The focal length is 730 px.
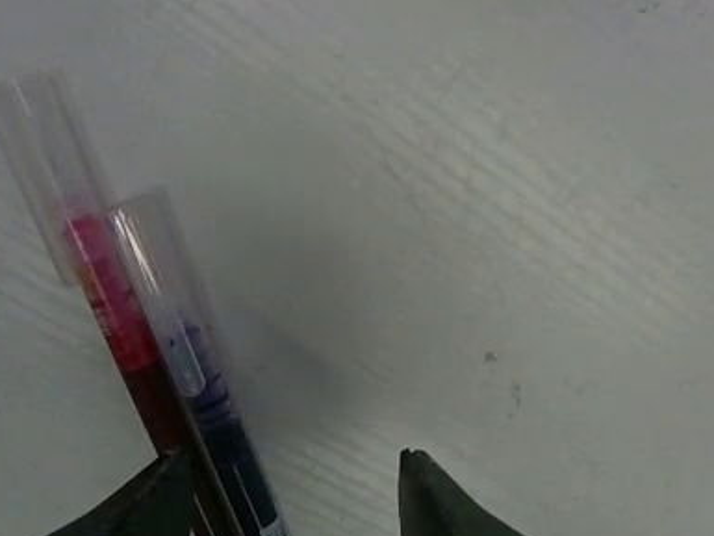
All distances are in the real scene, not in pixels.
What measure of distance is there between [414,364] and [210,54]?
8.3 centimetres

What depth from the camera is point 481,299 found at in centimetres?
17.3

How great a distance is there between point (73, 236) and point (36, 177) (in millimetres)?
15

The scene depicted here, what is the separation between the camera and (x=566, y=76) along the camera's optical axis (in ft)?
0.543

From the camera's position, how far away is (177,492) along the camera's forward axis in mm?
126

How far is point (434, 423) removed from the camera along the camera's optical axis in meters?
0.177

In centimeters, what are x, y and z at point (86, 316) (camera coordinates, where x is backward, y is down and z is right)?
(-16.5, 1.1, -6.3)

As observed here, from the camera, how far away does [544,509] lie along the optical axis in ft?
0.605

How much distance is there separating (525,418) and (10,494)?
129mm

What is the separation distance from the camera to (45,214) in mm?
160

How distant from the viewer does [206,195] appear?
6.42 inches

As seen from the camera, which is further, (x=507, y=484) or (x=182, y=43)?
(x=507, y=484)

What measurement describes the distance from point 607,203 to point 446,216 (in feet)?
0.125

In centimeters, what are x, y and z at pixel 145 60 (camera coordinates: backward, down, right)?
(-15.7, -4.4, -4.5)

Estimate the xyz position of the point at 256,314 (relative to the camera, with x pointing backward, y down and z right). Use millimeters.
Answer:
(-169, 11, -23)

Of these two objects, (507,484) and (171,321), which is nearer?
(171,321)

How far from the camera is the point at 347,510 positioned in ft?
0.589

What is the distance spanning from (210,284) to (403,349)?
1.89 inches

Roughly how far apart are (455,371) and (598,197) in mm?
53

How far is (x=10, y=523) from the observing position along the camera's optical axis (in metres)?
0.173

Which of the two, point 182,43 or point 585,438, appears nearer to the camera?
point 182,43
